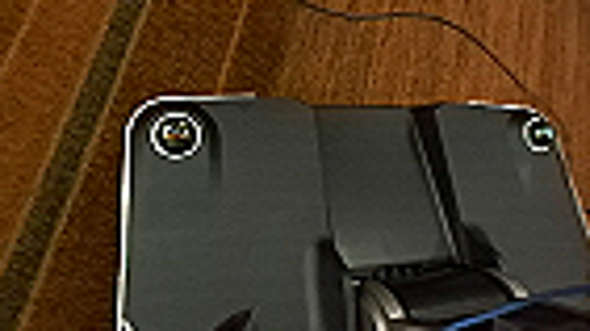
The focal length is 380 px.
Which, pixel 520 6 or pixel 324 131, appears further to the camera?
pixel 520 6

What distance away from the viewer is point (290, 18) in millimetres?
824

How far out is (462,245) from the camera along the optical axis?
499 mm

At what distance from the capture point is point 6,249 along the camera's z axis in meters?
0.622

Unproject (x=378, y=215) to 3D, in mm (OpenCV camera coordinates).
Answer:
(111, 67, 499)

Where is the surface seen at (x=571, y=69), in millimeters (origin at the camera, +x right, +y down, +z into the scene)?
(790, -276, 1048)

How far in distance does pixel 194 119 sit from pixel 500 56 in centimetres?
89.1

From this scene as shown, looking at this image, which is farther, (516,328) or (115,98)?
(115,98)

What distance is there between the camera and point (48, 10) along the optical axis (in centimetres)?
69.6

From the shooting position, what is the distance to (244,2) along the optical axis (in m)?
0.799

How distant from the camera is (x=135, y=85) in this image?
70.9 cm

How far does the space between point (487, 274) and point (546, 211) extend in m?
0.218

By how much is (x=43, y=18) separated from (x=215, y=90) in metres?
0.315

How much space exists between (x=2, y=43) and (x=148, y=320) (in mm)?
571

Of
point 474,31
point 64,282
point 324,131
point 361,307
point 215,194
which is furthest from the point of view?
point 474,31

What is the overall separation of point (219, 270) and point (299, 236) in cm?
9.6

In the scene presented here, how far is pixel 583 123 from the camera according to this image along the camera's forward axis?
1.028 m

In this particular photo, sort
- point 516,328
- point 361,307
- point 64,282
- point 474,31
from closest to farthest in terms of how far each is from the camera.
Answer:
point 516,328 < point 361,307 < point 64,282 < point 474,31

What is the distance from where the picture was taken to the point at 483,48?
97.8 centimetres

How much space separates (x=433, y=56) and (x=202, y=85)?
0.566 m

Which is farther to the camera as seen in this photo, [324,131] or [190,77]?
[190,77]

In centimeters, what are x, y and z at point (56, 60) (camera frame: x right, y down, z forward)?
(-41.6, -18.4, 68.6)

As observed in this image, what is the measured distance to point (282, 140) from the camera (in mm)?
467
